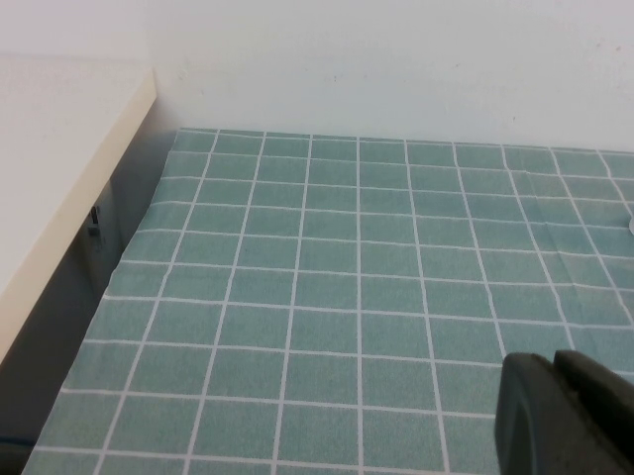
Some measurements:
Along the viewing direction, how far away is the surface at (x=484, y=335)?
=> The z-distance from the camera to the surface at (x=484, y=335) is 16.3 inches.
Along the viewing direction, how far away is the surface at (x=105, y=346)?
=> The z-distance from the camera to the surface at (x=105, y=346) is 15.5 inches.
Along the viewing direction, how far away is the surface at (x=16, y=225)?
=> The z-distance from the camera to the surface at (x=16, y=225) is 15.4 inches.
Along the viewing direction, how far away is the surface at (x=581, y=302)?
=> The z-distance from the camera to the surface at (x=581, y=302) is 17.5 inches.
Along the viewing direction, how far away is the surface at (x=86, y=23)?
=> The z-distance from the camera to the surface at (x=86, y=23) is 22.5 inches.
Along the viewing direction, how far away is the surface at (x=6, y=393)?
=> The z-distance from the camera to the surface at (x=6, y=393) is 22.7 inches.
